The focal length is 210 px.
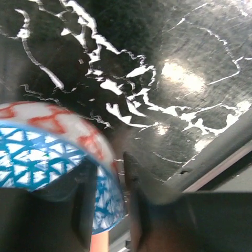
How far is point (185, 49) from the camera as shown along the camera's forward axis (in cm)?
11.8

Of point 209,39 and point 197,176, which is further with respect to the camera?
point 197,176

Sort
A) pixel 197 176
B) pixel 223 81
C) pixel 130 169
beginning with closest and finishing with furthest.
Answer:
pixel 130 169, pixel 223 81, pixel 197 176

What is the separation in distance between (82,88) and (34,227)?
4.46 inches

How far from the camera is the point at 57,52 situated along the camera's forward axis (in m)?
0.12

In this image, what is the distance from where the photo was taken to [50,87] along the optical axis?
0.14 meters

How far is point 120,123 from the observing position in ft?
0.51

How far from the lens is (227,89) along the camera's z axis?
0.434 ft

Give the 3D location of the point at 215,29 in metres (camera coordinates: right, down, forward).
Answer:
(0.047, -0.051, 0.110)

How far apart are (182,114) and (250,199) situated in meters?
0.12

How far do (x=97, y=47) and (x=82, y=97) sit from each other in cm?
3.7

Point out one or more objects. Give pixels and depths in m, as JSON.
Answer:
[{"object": "blue patterned bowl", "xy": [3, 154], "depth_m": 0.150}]

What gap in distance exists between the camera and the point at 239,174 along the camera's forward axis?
0.18m

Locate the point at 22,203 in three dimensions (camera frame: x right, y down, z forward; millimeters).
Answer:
(-16, 12, 31)

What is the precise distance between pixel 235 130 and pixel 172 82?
6.6cm

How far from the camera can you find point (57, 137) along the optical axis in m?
0.10

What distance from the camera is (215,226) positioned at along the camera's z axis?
31mm

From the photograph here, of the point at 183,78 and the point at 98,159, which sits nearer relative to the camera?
the point at 98,159
